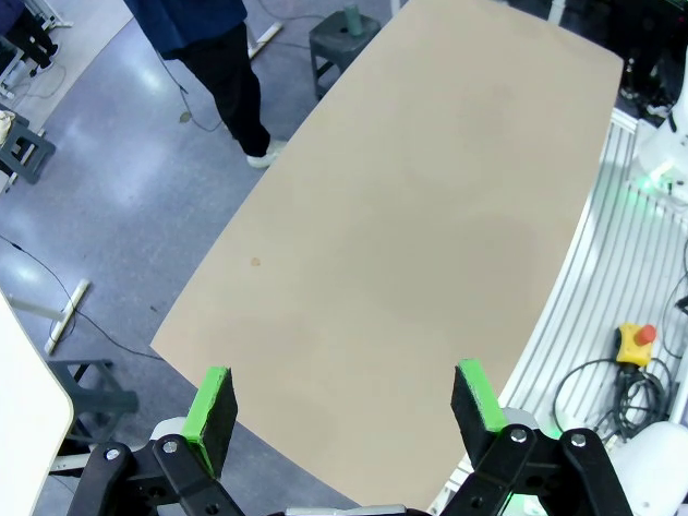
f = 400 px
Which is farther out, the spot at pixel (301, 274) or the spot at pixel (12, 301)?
the spot at pixel (12, 301)
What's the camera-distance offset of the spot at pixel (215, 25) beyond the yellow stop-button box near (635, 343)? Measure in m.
0.41 m
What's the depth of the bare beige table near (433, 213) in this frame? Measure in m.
0.71 m
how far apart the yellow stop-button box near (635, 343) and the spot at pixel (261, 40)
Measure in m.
2.43 m
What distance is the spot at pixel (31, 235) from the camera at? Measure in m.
2.07 m
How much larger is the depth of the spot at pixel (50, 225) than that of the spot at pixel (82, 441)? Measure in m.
0.69 m
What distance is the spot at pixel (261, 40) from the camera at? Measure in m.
2.18 m
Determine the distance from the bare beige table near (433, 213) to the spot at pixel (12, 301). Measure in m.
1.90 m
